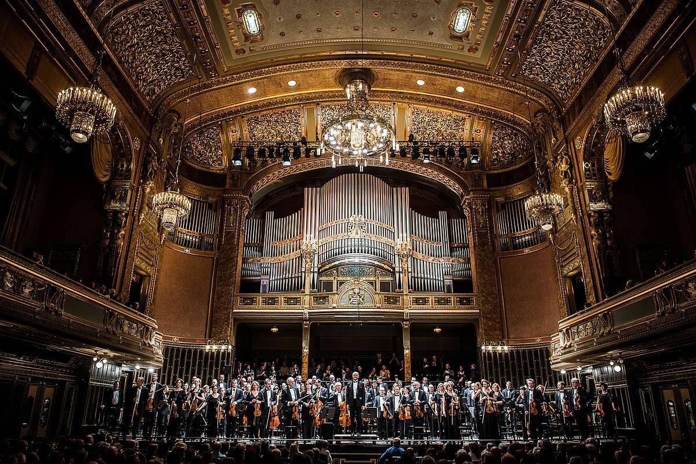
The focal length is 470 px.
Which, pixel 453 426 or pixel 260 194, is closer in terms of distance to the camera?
pixel 453 426

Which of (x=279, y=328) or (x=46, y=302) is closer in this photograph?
(x=46, y=302)

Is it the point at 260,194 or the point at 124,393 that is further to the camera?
the point at 260,194

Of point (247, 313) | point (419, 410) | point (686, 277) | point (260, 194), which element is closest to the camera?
point (686, 277)

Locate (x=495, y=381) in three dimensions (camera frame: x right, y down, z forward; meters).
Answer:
(4.10, 4.15, 13.05)

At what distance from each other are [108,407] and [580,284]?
11380 millimetres

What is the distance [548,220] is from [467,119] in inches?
202

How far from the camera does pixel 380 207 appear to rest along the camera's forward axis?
16.0 metres

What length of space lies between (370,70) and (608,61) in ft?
18.7

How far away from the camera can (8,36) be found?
24.4 feet

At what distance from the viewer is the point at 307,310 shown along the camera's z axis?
1416 cm

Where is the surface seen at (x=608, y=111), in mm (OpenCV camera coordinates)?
(4166, -1928, 7512)

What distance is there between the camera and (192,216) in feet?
48.8

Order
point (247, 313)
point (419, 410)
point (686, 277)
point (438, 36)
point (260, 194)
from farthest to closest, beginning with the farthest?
point (260, 194) > point (247, 313) > point (438, 36) > point (419, 410) > point (686, 277)

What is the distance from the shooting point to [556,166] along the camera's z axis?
482 inches

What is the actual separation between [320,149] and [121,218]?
480 centimetres

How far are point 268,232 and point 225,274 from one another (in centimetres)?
238

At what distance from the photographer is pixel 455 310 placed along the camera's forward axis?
46.4 feet

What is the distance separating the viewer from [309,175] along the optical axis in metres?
17.2

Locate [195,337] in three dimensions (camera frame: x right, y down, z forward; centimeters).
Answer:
(-440, 304, 1352)

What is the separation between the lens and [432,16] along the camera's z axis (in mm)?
11086

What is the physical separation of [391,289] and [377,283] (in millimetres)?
504

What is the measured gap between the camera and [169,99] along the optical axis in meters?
12.6
